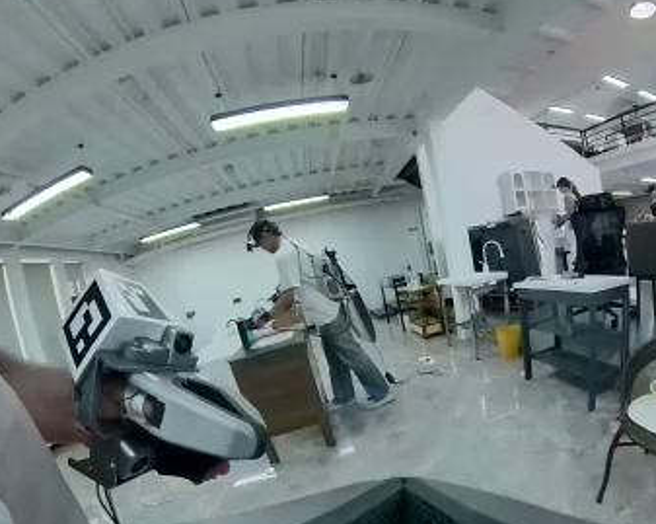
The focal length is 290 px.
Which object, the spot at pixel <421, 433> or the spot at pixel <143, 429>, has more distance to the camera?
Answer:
spot at pixel <421, 433>
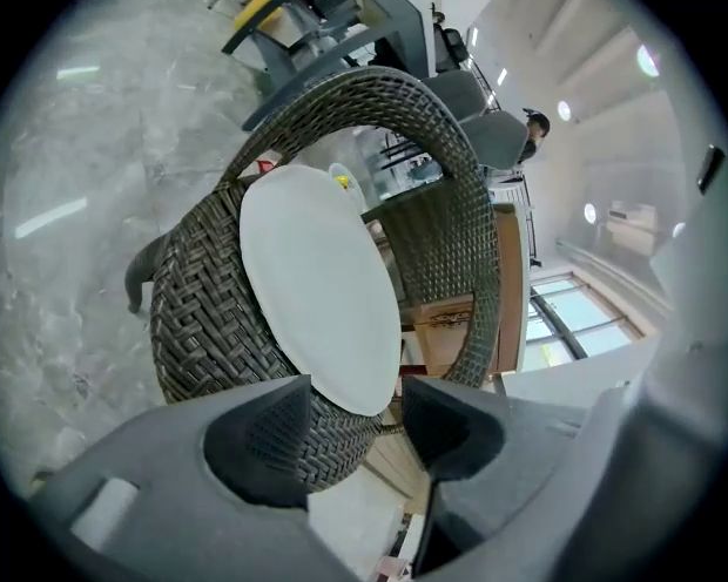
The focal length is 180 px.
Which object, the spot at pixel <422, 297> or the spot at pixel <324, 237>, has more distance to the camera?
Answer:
spot at pixel <422, 297>
